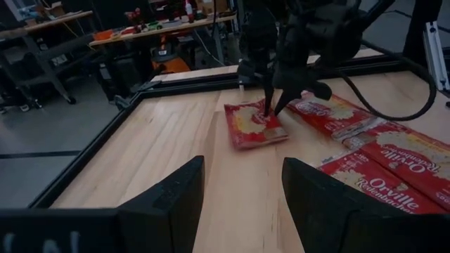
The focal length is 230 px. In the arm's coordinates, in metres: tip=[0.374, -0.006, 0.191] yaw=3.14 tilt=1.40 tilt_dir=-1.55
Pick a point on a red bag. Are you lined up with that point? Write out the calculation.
Red bag: pixel (413, 154)
Spot straight below the gripper: below the image
Gap right in the image: about 0.231 m
Gap up in the image: about 0.173 m
Image right, in the arm's axes = (cos(yaw), sin(yaw)) = (cos(3.14), sin(3.14)) = (-1.000, 0.002)
Image up, in the arm's axes = (-sin(yaw), cos(yaw)) = (-0.002, -1.000)
Move = gap right * image right + gap up * image up = 0.231 * (-1.000, 0.002) + 0.173 * (-0.002, -1.000) = (-0.231, -0.173) m
Goal = tip + move = (0.374, -0.006) + (-0.231, -0.173) = (0.143, -0.179) m
Distance to move = sqrt((-0.231)^2 + (-0.173)^2) = 0.289 m
Lined up (within 0.02 m)? 0.289 >= 0.02, so no
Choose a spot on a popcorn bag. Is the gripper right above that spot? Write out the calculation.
Popcorn bag: pixel (256, 130)
Spot straight below the gripper: below the image
Gap right in the image: about 0.023 m
Gap up in the image: about 0.293 m
Image right, in the arm's axes = (cos(yaw), sin(yaw)) = (cos(3.14), sin(3.14)) = (-1.000, 0.002)
Image up, in the arm's axes = (-sin(yaw), cos(yaw)) = (-0.002, -1.000)
Move = gap right * image right + gap up * image up = 0.023 * (-1.000, 0.002) + 0.293 * (-0.002, -1.000) = (-0.024, -0.293) m
Goal = tip + move = (0.374, -0.006) + (-0.024, -0.293) = (0.350, -0.299) m
Distance to move = sqrt((-0.024)^2 + (-0.293)^2) = 0.294 m
Lined up (within 0.02 m)? 0.294 >= 0.02, so no
